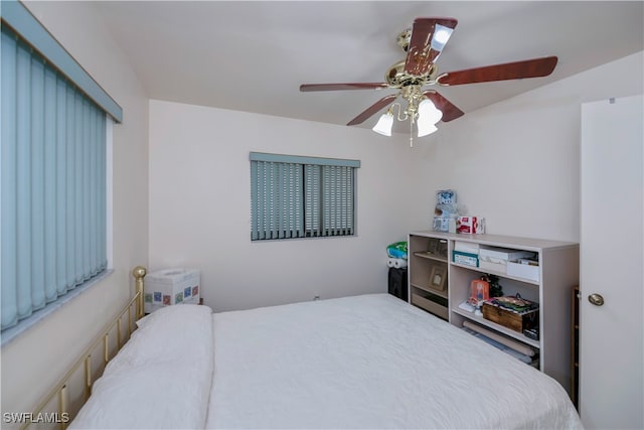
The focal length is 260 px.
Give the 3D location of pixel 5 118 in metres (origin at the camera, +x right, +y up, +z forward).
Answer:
(-0.90, 0.27, 0.73)

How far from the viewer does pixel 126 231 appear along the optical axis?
170 centimetres

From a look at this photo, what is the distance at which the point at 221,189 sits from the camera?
255 cm

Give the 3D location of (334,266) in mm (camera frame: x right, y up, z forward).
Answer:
(147, -600, 3006)

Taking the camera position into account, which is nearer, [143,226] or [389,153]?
[143,226]

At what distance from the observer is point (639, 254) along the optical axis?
136cm

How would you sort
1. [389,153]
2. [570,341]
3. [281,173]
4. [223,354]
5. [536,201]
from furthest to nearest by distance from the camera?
[389,153] > [281,173] > [536,201] > [570,341] > [223,354]

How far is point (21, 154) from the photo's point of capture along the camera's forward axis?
2.60 feet

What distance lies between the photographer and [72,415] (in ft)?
3.52

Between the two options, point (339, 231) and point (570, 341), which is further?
point (339, 231)

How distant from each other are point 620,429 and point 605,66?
223 cm

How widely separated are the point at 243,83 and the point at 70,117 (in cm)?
120

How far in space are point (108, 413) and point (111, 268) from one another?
892mm

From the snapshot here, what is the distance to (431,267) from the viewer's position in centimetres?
285

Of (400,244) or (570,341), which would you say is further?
(400,244)

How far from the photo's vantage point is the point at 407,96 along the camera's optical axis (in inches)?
57.5

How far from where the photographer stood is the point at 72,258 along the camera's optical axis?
3.50ft

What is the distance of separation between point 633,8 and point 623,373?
6.24 feet

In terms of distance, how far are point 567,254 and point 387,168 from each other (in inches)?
76.5

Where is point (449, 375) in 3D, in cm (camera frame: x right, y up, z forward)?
(60, -75, 120)

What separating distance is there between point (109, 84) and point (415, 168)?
121 inches

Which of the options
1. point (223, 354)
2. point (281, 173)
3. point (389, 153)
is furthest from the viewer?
point (389, 153)

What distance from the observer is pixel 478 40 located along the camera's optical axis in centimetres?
150
